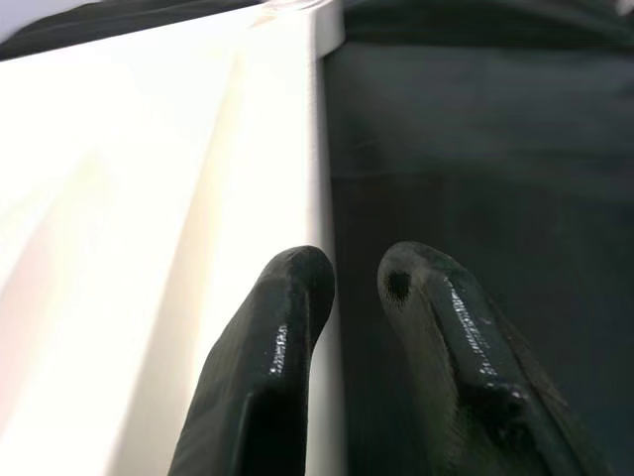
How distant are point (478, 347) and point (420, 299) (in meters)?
0.016

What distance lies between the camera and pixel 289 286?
0.075 meters

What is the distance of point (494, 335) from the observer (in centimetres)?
6.2

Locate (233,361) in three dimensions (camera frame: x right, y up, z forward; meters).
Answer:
(-0.013, -0.019, 0.061)

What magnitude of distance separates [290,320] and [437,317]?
0.080 ft

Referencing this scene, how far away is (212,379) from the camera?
0.063 metres

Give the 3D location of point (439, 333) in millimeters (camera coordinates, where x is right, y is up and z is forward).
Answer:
(19, -16, 66)

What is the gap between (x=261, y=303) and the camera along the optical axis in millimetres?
69

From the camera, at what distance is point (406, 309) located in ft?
0.272

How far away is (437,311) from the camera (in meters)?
0.068

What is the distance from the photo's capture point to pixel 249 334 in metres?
0.063

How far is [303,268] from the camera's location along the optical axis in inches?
3.24

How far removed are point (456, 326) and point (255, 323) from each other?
32mm

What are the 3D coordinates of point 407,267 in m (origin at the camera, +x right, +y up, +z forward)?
(0.018, -0.007, 0.083)

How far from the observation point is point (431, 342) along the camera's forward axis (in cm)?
6.9
